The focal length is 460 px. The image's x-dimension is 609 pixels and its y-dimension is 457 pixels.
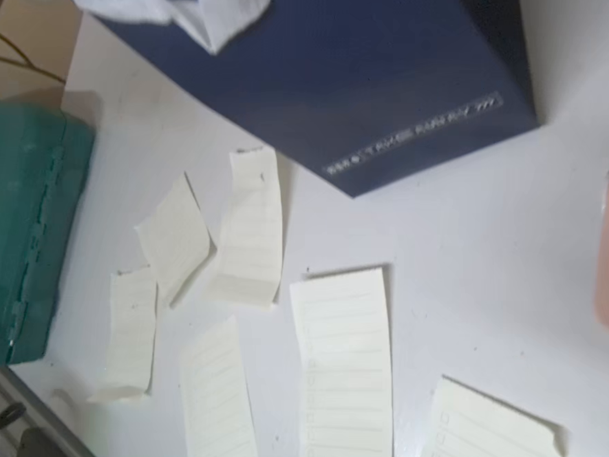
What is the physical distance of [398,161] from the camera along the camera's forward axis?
251mm

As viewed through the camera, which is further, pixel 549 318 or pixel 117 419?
pixel 117 419

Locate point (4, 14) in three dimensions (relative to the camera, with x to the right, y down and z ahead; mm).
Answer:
(-326, -226, 688)

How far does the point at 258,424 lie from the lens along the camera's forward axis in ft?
1.055

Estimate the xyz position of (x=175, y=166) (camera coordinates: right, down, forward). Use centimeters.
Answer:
(-10.2, -4.8, 45.7)

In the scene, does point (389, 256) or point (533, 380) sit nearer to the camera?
point (533, 380)

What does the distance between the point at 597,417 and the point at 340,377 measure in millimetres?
148

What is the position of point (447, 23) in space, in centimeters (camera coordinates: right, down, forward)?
(5.4, -7.2, 17.1)

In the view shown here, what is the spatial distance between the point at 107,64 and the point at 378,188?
1.405ft

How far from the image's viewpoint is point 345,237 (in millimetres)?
293

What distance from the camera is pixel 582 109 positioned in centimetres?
19.5

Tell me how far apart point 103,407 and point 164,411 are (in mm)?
100

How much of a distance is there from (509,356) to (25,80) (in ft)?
2.261

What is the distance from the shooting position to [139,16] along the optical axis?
0.199 meters

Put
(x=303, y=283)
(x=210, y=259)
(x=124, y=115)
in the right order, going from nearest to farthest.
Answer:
(x=303, y=283) < (x=210, y=259) < (x=124, y=115)

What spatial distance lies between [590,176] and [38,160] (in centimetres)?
52.6

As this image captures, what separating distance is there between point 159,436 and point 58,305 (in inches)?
9.38

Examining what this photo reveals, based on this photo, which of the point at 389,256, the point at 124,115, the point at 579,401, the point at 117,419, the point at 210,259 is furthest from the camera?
the point at 124,115

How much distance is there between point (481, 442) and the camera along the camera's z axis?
0.664 feet

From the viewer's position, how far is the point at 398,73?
19.8cm

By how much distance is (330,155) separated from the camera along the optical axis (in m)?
0.257

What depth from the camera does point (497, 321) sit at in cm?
20.8

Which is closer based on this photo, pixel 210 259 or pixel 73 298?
pixel 210 259
